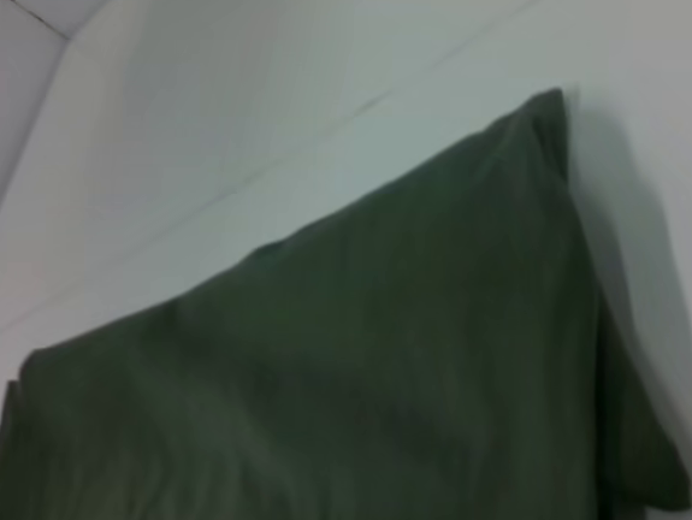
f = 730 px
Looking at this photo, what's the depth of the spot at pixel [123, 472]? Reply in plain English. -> The camera is 43.4 cm from the spot at pixel [123, 472].
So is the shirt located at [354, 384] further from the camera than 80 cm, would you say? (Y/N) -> N.
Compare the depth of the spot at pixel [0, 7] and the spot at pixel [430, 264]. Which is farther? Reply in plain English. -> The spot at pixel [0, 7] is farther.
